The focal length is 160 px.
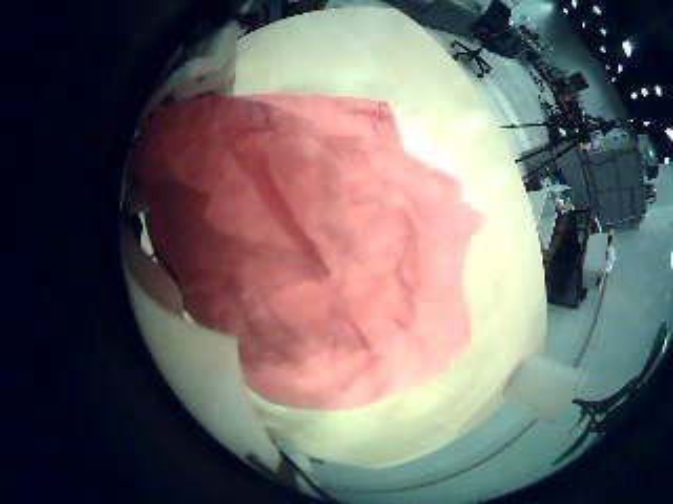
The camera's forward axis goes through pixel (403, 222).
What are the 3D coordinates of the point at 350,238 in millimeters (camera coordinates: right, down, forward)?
(-39, 12, 110)

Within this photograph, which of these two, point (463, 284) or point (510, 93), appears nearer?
point (463, 284)

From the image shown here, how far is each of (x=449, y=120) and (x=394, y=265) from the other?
20.7 cm

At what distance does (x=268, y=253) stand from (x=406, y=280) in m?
0.106

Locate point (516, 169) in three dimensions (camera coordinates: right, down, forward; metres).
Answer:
(0.215, -0.101, 0.253)

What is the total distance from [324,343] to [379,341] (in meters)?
0.048

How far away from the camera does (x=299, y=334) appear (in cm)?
8.7

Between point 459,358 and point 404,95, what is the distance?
386mm

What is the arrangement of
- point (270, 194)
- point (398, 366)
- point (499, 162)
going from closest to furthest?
point (270, 194) → point (398, 366) → point (499, 162)

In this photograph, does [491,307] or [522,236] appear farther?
[522,236]

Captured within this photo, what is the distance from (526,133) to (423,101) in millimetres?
2637

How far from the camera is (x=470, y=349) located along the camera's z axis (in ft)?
0.634

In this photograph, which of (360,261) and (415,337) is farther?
(415,337)

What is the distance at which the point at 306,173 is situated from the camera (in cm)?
10.1

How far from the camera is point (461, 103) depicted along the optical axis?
0.692 feet

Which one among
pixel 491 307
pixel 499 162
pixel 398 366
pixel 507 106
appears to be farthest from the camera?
pixel 507 106

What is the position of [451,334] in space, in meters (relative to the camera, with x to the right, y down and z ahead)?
(0.055, 0.131, 0.154)

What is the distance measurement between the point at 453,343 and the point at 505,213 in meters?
0.207

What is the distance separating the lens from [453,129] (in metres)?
0.198

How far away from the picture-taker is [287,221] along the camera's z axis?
95 mm

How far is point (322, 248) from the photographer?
0.102 m

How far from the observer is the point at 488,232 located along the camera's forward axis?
0.695 feet

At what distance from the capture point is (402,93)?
0.172 metres
